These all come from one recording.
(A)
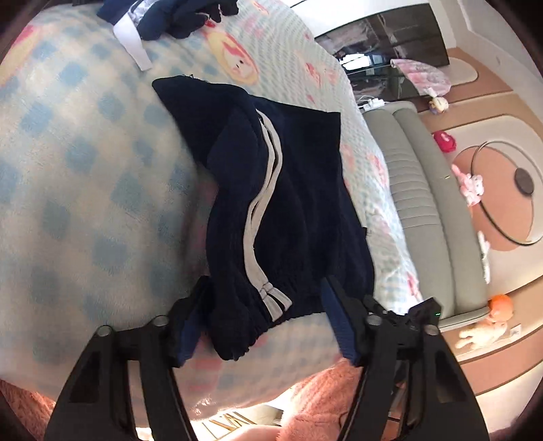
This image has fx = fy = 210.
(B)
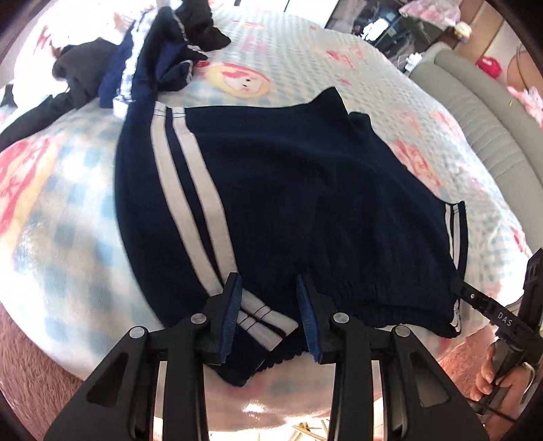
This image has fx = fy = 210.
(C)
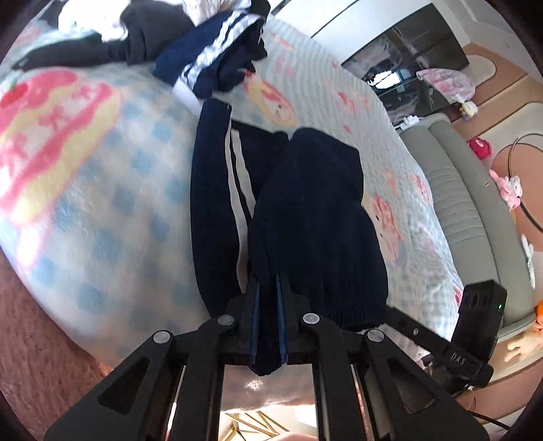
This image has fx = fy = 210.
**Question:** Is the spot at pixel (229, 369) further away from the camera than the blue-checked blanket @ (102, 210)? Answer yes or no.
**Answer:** Yes.

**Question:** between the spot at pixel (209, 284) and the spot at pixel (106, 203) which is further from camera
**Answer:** The spot at pixel (209, 284) is deeper.

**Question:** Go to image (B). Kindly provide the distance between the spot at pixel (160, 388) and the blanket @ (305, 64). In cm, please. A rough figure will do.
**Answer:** It's about 59 centimeters.

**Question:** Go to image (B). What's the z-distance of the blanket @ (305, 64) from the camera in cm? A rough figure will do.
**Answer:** Maybe 39 centimeters.

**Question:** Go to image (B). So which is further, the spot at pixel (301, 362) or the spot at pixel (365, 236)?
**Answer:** The spot at pixel (365, 236) is the farther one.

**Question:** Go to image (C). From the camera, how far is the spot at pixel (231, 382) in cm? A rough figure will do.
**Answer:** Estimated at 12 centimeters.

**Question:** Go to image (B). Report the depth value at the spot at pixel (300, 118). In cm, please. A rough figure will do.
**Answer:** The spot at pixel (300, 118) sits about 20 centimeters away.

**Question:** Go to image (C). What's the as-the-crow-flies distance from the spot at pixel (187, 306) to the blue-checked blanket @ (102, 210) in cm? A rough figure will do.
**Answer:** Around 7 centimeters.

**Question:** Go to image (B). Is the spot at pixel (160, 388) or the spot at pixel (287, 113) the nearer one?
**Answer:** That would be the spot at pixel (160, 388).

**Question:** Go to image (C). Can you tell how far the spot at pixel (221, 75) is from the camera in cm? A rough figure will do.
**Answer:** 19 centimeters or so.

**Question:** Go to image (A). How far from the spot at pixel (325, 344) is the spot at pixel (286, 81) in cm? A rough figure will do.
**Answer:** Close to 47 centimeters.

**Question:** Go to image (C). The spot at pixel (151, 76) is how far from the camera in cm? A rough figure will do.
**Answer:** Its depth is about 15 centimeters.

